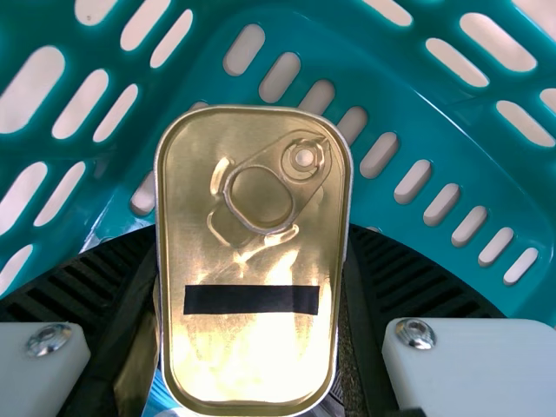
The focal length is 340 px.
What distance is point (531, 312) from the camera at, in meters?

0.161

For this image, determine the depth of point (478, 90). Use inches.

4.7

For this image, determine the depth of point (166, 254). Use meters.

0.100

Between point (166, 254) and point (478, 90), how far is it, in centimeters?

11.9

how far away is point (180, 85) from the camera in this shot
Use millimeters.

135

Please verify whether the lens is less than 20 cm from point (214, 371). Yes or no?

Yes

